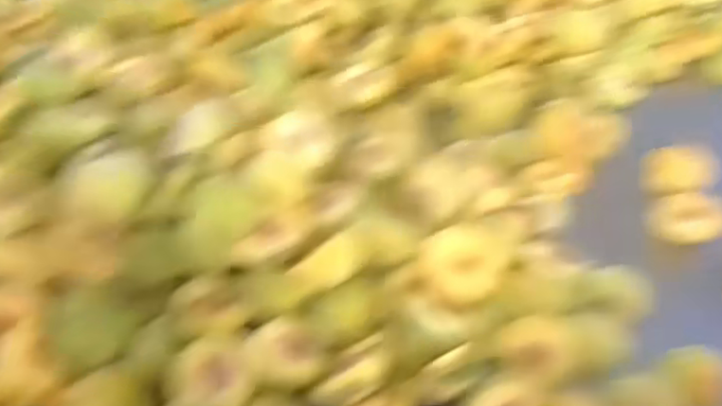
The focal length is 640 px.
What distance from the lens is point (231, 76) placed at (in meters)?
0.706

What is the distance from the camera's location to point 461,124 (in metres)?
0.732

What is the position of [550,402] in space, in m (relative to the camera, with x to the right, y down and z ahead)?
(0.146, 0.154, 0.477)

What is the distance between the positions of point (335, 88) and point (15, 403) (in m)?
0.425

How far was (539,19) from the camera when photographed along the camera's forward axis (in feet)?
2.584

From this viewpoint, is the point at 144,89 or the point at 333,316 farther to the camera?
the point at 144,89

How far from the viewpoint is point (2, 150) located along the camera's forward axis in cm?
56.5

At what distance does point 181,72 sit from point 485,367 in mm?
419

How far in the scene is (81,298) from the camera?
1.767 ft

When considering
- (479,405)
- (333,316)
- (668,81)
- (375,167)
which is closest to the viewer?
(479,405)

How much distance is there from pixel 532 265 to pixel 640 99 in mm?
335

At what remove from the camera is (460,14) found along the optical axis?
77.5 cm

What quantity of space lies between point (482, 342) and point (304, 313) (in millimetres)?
147

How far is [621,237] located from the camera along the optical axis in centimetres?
58.8

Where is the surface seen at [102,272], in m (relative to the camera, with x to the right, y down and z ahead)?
(-0.213, 0.058, 0.545)

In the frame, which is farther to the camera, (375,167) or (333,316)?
(375,167)

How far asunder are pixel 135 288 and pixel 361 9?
448 millimetres

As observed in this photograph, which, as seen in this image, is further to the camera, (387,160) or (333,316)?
(387,160)

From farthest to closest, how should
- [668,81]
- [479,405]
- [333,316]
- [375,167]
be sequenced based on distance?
[668,81] > [375,167] > [333,316] > [479,405]

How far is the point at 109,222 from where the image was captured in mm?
545

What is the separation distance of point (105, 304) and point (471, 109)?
430 millimetres

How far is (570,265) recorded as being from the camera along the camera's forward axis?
1.843 feet

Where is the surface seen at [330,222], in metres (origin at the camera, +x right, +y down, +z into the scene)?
(-0.025, 0.017, 0.529)
